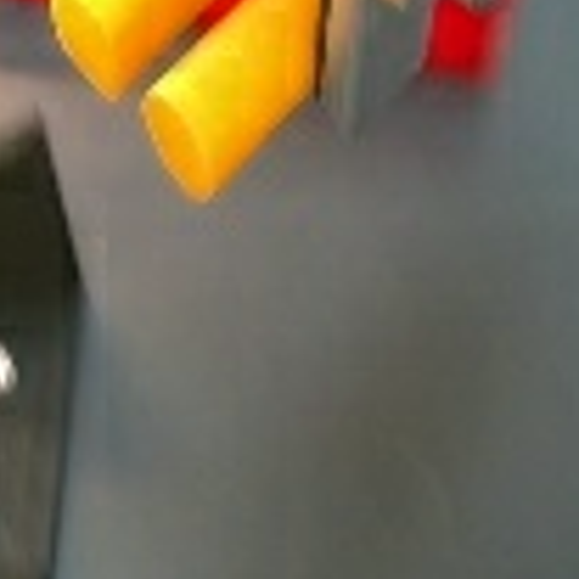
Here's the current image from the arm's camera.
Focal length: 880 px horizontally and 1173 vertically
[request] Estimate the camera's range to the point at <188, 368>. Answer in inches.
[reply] 11.6 in
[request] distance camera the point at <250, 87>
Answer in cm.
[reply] 13.0 cm
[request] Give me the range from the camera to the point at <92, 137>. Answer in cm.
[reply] 32.8 cm
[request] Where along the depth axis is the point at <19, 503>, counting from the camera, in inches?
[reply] 10.6 in
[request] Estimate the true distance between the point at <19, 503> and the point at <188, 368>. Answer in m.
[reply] 0.062 m
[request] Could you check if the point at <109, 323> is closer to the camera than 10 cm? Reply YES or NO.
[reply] NO
